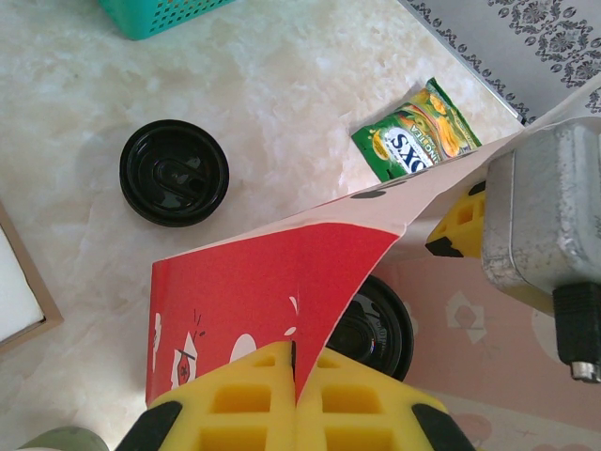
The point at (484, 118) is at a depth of 21.1 inches.
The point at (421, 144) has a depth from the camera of 17.0 inches.
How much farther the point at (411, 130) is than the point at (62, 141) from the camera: 4.5 inches.
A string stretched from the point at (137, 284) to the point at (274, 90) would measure 9.9 inches.
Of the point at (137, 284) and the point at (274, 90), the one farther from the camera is the point at (274, 90).
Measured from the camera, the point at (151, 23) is 13.3 inches away.
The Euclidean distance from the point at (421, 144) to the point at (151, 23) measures 12.2 inches.
